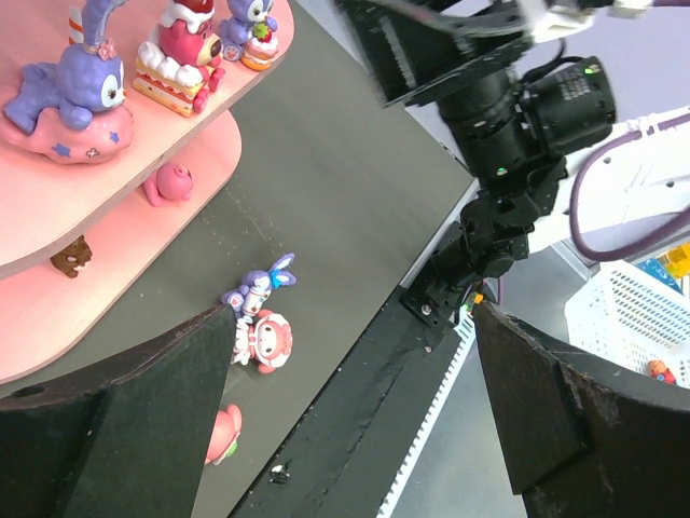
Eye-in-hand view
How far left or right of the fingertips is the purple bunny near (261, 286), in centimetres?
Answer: left 8.9 centimetres
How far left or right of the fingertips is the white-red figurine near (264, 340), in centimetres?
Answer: left 8.3 centimetres
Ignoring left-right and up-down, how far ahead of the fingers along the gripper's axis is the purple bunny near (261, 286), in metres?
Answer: 0.162 metres
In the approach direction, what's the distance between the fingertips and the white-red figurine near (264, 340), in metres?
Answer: 0.115 metres
